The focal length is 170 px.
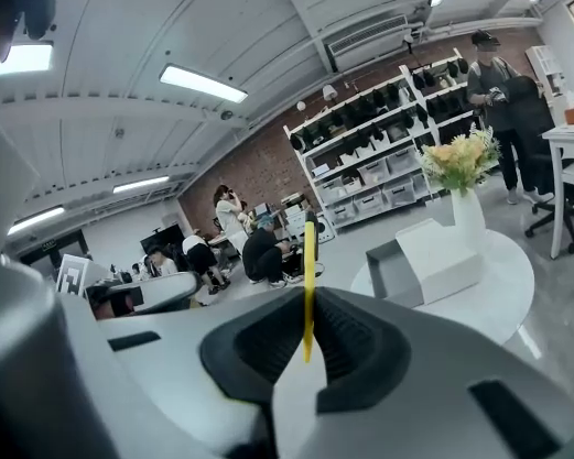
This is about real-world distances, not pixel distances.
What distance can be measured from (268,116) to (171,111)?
182.5cm

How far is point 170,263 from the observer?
2.177 m

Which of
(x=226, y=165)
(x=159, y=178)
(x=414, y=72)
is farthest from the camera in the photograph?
(x=226, y=165)

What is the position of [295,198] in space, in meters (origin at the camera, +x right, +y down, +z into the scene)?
(0.159, -0.569, 3.013)

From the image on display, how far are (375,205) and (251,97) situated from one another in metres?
2.840

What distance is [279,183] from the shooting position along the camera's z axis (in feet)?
11.299

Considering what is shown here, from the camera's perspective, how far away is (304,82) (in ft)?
7.641

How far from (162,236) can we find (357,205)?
4.905m

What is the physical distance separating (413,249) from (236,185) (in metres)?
4.057

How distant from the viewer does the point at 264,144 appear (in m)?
3.231

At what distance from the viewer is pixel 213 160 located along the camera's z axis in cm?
376.8

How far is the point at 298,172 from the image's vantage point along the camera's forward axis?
10.437ft

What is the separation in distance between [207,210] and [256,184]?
1.975 metres

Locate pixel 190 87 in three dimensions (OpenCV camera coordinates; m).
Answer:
(-1.091, -1.436, 1.263)

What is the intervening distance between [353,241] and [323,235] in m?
0.567

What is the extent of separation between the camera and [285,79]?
7.279ft

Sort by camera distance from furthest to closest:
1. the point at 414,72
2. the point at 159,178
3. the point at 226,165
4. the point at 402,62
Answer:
the point at 226,165 > the point at 159,178 > the point at 402,62 > the point at 414,72

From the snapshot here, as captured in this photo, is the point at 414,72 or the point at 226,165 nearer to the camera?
the point at 414,72

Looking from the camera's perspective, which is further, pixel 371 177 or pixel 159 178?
pixel 159 178

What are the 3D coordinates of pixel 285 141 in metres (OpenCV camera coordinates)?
(-0.056, -1.759, 3.027)

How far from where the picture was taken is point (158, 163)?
3.058 metres

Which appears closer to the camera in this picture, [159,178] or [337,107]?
[337,107]

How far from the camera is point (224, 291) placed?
9.177ft
